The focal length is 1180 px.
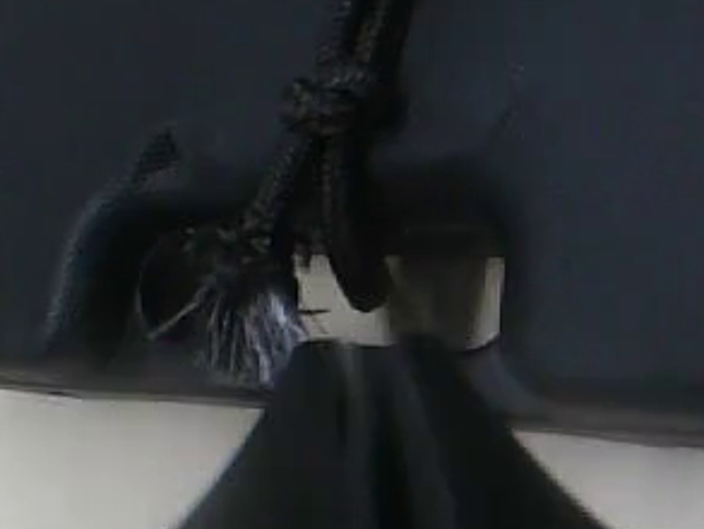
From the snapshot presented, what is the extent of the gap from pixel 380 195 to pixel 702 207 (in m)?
0.065

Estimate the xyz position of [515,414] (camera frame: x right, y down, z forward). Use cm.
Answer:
(3.0, 2.7, 22.0)

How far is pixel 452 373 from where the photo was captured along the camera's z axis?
10.5 centimetres

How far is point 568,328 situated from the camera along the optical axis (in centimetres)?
20.5

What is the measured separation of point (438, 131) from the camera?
0.226 m

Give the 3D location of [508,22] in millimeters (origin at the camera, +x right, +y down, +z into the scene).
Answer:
(30, -47, 225)

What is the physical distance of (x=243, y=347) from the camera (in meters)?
0.223

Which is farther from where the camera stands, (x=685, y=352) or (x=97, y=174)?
(x=97, y=174)

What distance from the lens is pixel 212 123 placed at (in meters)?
0.254

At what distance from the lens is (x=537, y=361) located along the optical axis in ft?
0.680

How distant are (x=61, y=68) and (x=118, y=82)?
2.1 cm

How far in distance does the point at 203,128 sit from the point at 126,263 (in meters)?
0.039

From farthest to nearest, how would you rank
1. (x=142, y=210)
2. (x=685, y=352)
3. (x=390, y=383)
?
(x=142, y=210) → (x=685, y=352) → (x=390, y=383)

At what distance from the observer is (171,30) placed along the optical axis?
268mm

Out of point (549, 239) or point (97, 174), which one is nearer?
point (549, 239)

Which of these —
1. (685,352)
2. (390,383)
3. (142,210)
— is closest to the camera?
(390,383)

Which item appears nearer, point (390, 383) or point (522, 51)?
point (390, 383)

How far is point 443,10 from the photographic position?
232 millimetres

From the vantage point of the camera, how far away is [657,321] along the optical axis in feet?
0.648

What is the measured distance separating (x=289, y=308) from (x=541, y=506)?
146 mm

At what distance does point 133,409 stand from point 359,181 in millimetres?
130

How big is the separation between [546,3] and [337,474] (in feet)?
0.504

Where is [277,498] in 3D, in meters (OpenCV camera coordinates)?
(-0.005, 0.016, 0.084)
